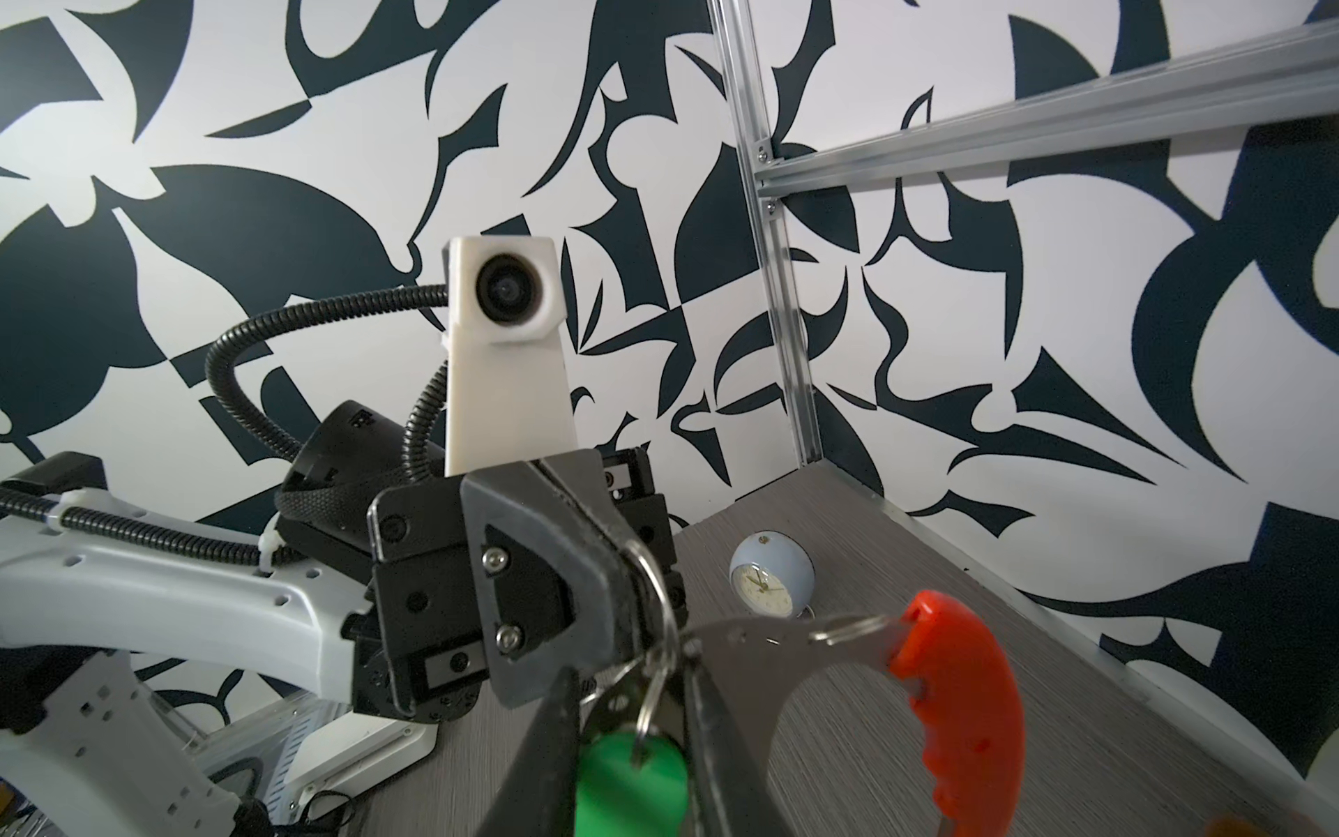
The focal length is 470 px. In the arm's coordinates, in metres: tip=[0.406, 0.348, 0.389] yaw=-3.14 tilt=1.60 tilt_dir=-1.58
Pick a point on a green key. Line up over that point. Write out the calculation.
Green key: pixel (616, 789)
Going straight down, the gripper lands at: (635, 691)
Offset right in the image ≈ -0.005 m
Offset up in the image ≈ -0.014 m
Image right, in the arm's axes = (cos(yaw), sin(yaw)) = (cos(-3.14), sin(-3.14)) = (-1.000, -0.002)
Image up, in the arm's axes = (-sin(yaw), cos(yaw)) = (0.002, -1.000)
Move = offset right * image right + offset up * image up = -0.005 * (-1.000, -0.002) + (-0.014) * (0.002, -1.000) = (0.005, 0.014) m
Goal = tip + move = (0.406, 0.348) + (0.005, 0.014) = (0.411, 0.362) m
Distance to move = sqrt(0.005^2 + 0.014^2) = 0.015 m
Lined up before moving (within 0.02 m)? 0.015 < 0.02, so yes
